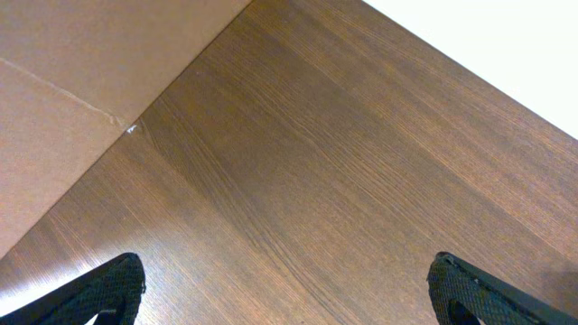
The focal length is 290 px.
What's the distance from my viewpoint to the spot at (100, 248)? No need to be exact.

18 inches

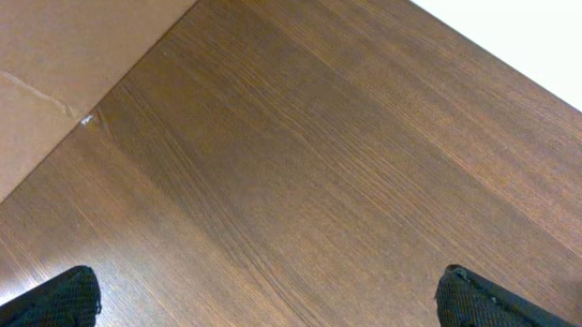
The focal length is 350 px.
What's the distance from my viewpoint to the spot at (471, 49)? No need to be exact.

19 inches

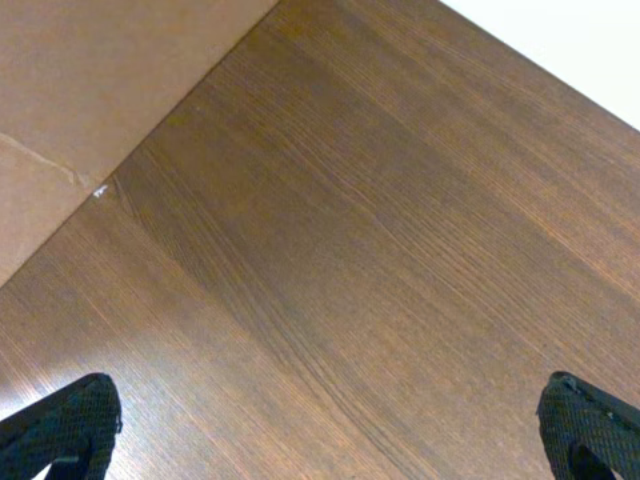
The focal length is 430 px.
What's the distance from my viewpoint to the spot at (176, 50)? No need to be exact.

19 inches

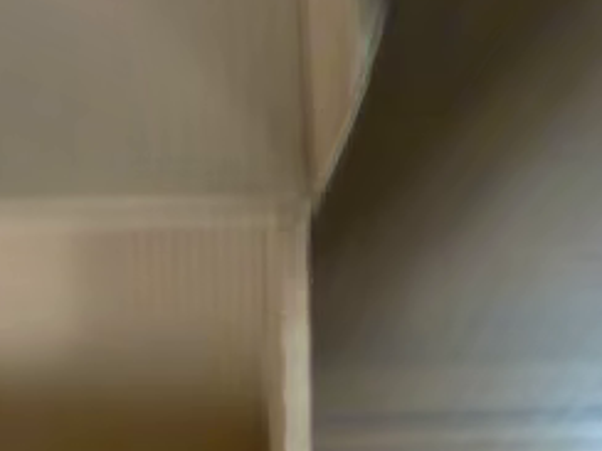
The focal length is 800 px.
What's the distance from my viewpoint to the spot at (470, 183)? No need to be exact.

10 inches

